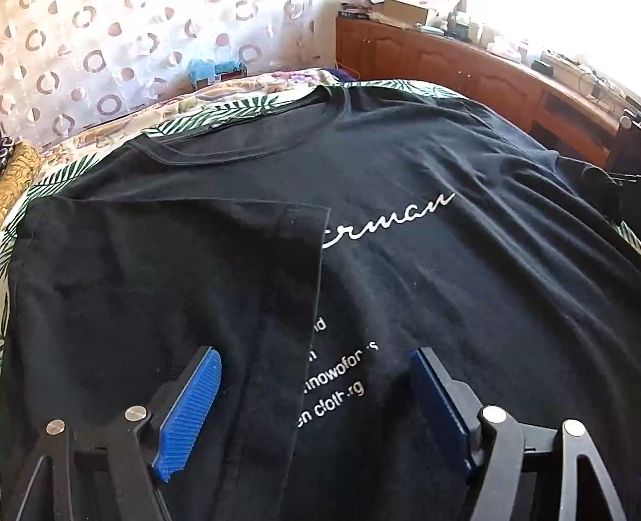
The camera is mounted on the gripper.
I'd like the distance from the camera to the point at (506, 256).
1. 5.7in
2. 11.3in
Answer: 1
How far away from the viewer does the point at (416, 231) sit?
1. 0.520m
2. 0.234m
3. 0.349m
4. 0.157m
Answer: 4
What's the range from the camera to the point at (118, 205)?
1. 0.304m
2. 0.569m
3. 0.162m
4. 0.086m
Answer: 3
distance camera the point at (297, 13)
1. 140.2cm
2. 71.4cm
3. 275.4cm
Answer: 1
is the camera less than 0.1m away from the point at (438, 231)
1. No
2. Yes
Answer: 1
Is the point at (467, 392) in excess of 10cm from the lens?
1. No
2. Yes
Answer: 1
